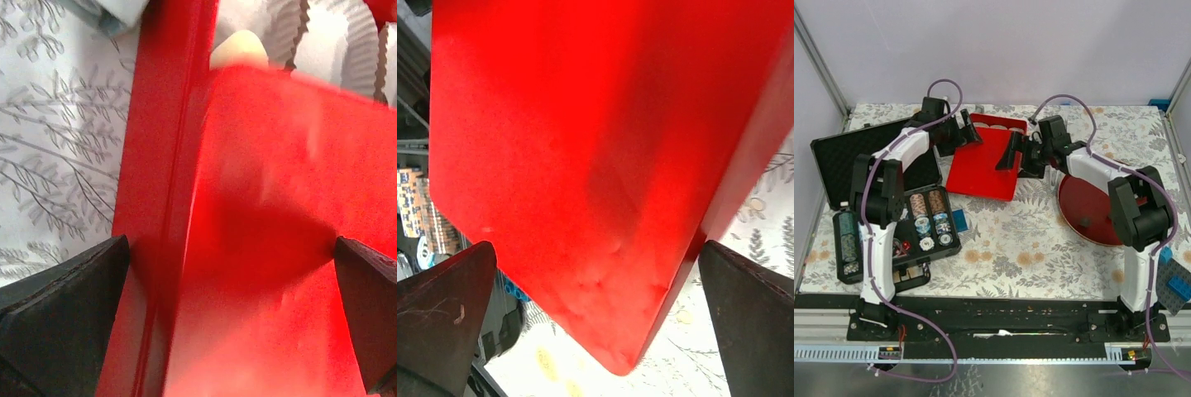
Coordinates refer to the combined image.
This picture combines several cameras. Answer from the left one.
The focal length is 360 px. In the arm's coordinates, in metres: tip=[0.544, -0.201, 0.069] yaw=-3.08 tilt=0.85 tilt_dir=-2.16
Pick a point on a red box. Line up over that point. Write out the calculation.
Red box: pixel (164, 99)
Going straight down, the gripper lands at: (233, 247)
Error right in the image: about -0.025 m
Error up in the image: about 0.059 m
Image right, in the arm's axes = (cos(yaw), sin(yaw)) = (cos(-3.08), sin(-3.08)) = (-0.998, -0.062)
Image up, in the arm's axes = (-sin(yaw), cos(yaw)) = (0.062, -0.998)
Move = error right * image right + error up * image up = -0.025 * (-0.998, -0.062) + 0.059 * (0.062, -0.998) = (0.029, -0.057) m
Target = tip + move = (0.544, -0.201) + (0.029, -0.057) = (0.573, -0.258) m
Length of the move = sqrt(0.029^2 + (-0.057)^2) = 0.064 m
Lined up already (within 0.02 m)? 0.064 >= 0.02, so no
